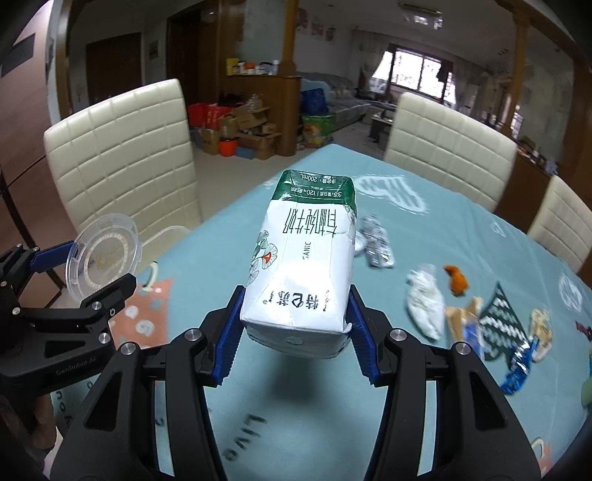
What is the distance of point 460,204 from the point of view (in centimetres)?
42.9

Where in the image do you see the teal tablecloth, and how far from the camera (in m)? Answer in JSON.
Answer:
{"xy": [463, 229], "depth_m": 0.358}

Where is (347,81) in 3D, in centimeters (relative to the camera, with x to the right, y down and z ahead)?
(122.7, -366.7, 438.0)

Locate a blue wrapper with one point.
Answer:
(520, 365)

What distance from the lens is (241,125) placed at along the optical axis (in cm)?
209.4

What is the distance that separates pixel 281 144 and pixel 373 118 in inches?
61.36

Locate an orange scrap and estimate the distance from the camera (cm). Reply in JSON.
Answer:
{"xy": [457, 279], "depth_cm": 24.2}

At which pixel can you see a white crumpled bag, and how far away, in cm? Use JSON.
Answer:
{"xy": [425, 300], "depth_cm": 21.5}

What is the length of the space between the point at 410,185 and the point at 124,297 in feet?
1.735

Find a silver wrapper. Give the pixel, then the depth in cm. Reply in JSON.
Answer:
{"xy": [375, 241], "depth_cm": 27.7}

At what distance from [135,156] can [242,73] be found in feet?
7.417

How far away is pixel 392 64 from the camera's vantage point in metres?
4.005

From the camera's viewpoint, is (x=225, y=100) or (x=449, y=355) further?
(x=225, y=100)

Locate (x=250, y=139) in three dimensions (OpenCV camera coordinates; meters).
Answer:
(-0.454, -0.999, 2.155)

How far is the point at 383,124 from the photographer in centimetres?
277.9

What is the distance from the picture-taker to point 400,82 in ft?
13.862

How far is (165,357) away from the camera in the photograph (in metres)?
0.060

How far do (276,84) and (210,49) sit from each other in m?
0.996

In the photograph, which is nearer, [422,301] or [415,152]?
[422,301]

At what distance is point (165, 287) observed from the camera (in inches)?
9.02

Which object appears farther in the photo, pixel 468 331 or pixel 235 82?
pixel 235 82

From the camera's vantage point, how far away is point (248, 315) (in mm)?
90
